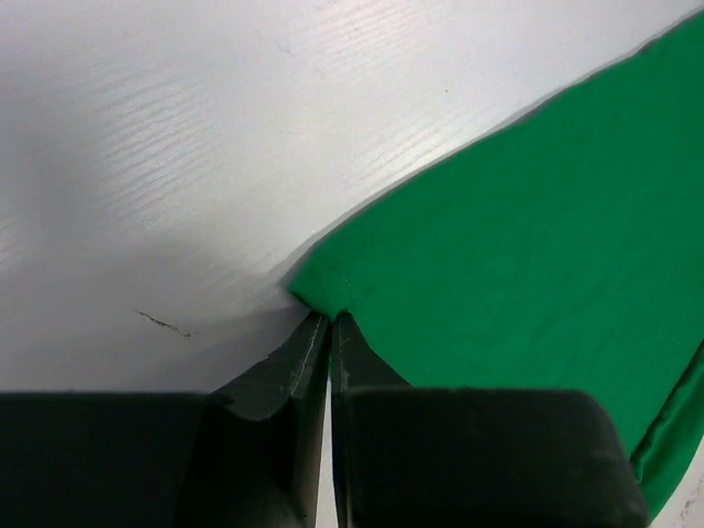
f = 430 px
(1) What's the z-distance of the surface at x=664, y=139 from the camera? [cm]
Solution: Depth: 26 cm.
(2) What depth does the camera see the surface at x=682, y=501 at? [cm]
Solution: It's roughly 47 cm from the lens.
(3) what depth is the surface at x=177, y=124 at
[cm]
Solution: The depth is 11 cm.
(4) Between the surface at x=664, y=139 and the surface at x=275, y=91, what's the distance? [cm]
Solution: Around 26 cm, point to point.
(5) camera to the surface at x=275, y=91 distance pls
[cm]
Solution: About 13 cm from the camera.
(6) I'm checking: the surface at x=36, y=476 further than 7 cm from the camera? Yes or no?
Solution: no
